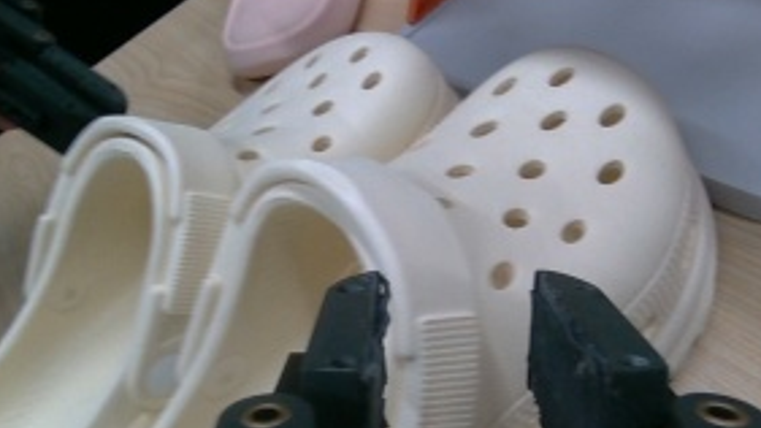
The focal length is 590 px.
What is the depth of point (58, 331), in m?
0.232
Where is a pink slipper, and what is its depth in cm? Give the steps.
Location: (293, 9)
Edge pixels: (228, 21), (353, 21)
Span in the image = 353 - 228 = 125 px
Actual span ≈ 8.1 cm
Distance = focal length × actual span / span in the image = 590 × 8.1 / 125 = 38.2 cm
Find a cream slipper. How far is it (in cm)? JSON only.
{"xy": [79, 372], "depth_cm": 23.2}
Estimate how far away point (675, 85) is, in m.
0.247
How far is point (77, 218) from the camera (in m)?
0.222
